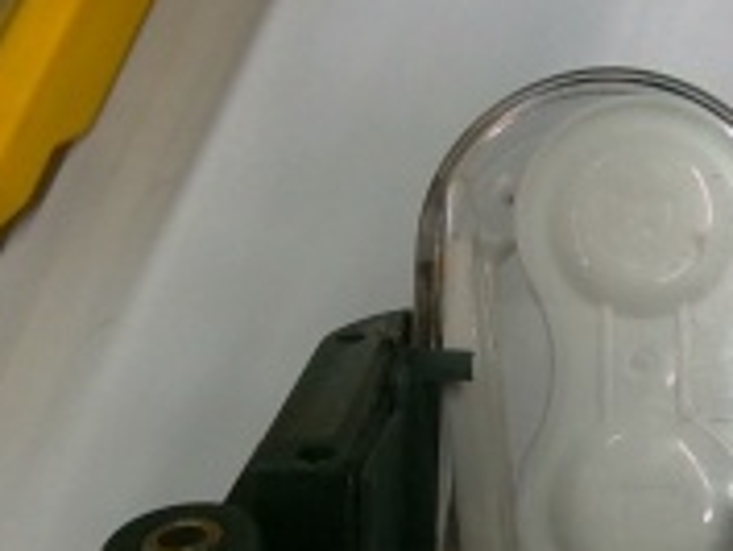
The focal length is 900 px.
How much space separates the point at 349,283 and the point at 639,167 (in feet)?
0.462

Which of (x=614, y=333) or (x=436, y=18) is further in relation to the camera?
(x=436, y=18)

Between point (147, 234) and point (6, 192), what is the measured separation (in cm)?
3.2

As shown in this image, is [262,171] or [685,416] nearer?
[685,416]

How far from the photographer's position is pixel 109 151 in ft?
0.810

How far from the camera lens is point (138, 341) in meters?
0.226

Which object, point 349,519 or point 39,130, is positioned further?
point 39,130

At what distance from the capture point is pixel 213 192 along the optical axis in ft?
0.772

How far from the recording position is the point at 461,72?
230 millimetres

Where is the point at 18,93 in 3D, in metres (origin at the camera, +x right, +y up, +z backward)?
(-0.079, 0.041, -0.229)

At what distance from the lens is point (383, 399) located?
8.0 cm

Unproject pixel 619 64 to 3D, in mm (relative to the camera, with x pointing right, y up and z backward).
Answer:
(64, 53, -223)

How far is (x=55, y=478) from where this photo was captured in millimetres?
220

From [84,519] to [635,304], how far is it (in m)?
0.171

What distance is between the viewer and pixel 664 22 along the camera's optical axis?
221 mm

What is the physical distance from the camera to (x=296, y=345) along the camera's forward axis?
0.709ft

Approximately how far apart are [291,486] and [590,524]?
0.086 feet

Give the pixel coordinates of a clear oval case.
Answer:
[606,374]
